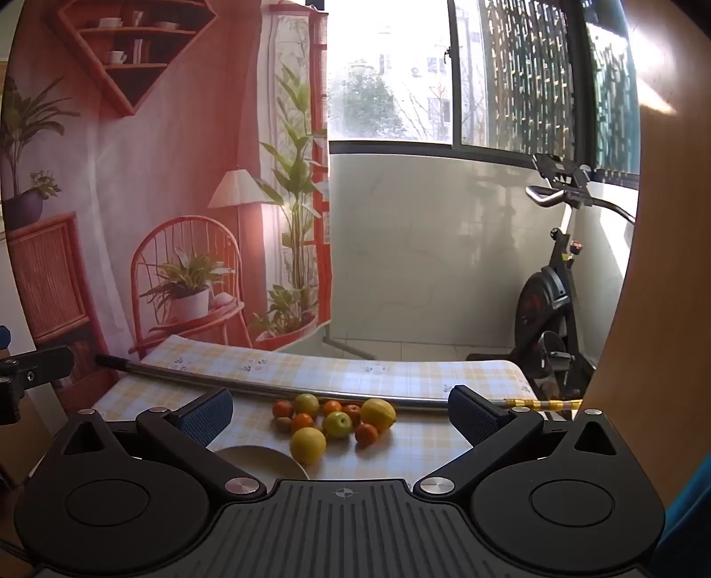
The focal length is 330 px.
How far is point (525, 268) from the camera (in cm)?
154.6
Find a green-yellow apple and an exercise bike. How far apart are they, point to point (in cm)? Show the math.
Green-yellow apple: pixel (337, 423), depth ≈ 52.7 cm
Exercise bike: pixel (551, 303), depth ≈ 113.3 cm
Offset across the image ≈ 87.5 cm
Depth offset = 113.3 − 52.7 = 60.6 cm
Straight-line distance = √(offset across the image² + depth offset²) = √(87.5² + 60.6²) = 106.4 cm
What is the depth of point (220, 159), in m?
0.944
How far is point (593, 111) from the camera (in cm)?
115.3
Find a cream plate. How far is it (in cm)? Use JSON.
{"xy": [262, 460], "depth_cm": 47.6}
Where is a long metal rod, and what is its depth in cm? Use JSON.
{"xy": [267, 387], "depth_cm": 63.6}
